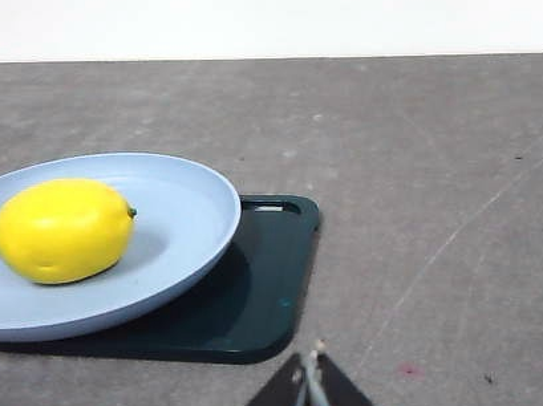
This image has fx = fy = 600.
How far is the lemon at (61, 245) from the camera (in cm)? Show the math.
Real size ≈ 5.8 cm
Opposite edges: (61, 179), (61, 283)
Size in pixels = 283 - 179 = 104 px
Depth = focal length * real size / size in pixels = 600 * 5.8 / 104 = 33.5 cm
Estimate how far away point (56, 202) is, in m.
0.327
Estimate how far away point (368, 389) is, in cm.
28.6
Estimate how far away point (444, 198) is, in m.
0.436
